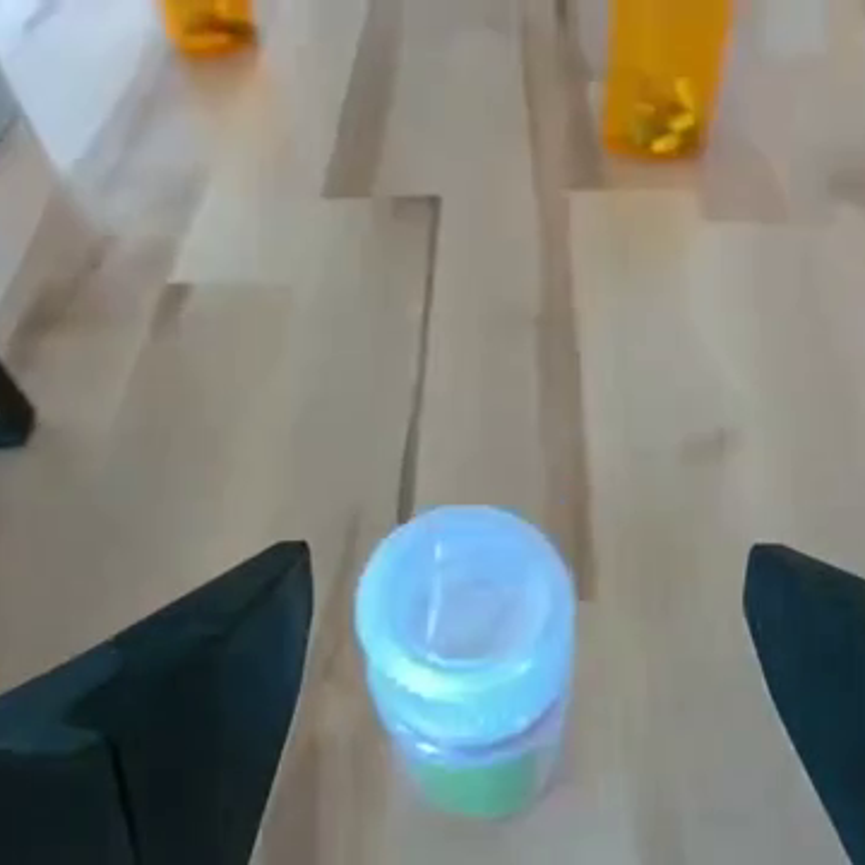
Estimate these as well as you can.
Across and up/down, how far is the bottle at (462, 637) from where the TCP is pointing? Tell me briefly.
Correction is 0.010 m to the left and 0.014 m down.
